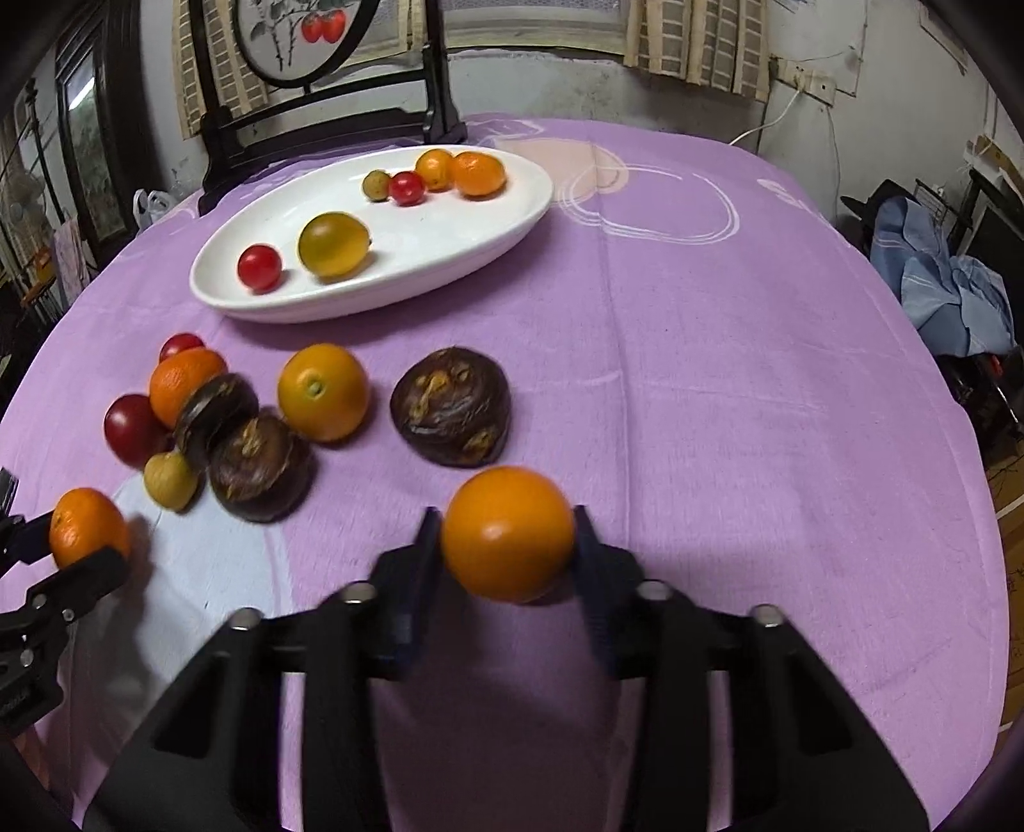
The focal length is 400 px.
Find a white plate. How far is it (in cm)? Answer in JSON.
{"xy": [432, 244], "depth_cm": 22.7}
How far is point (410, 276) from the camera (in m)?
0.158
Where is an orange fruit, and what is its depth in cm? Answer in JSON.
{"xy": [186, 371], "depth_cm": 13.2}
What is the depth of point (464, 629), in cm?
10.6
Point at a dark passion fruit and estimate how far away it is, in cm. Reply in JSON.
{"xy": [453, 400], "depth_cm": 13.1}
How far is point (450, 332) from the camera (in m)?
0.185
